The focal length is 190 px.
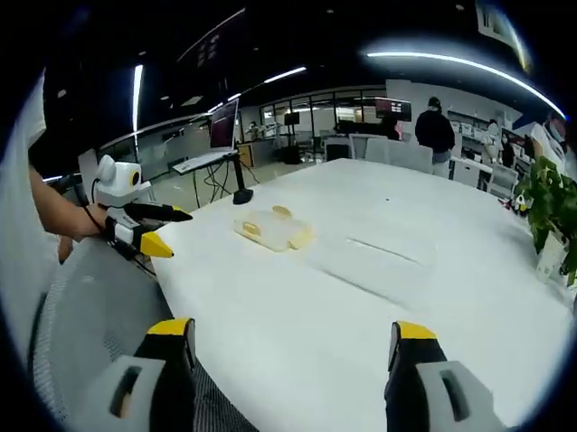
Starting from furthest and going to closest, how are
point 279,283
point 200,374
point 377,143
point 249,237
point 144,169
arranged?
point 144,169, point 377,143, point 249,237, point 279,283, point 200,374

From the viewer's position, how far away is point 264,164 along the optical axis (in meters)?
4.907

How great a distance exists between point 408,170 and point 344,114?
187.85 inches

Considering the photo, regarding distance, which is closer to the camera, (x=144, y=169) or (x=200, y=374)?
(x=200, y=374)

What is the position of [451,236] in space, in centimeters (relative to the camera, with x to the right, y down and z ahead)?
(37.6, 3.8, 31.8)

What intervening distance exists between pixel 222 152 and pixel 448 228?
885 mm

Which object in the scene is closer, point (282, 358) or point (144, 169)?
point (282, 358)

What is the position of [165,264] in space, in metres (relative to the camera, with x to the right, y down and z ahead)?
(-0.271, 0.101, 0.344)

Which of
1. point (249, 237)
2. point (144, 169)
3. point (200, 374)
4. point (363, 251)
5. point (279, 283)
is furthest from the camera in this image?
point (144, 169)

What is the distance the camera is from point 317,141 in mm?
4941

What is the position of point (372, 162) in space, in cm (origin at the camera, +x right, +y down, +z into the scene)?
(50.8, -33.7, 105.6)

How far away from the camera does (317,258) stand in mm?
323

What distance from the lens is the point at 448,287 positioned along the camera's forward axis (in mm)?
205

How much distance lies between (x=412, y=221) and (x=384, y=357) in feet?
1.140

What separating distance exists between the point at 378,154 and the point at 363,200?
72.8 cm

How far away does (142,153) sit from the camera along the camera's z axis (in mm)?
4018

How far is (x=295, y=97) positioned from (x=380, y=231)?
19.711 feet

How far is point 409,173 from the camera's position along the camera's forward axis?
81.2 cm

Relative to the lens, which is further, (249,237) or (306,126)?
(306,126)

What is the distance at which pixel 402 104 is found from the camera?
2195mm

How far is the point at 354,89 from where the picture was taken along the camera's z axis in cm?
428.0

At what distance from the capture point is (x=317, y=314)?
0.219 m

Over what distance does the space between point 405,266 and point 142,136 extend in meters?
6.125
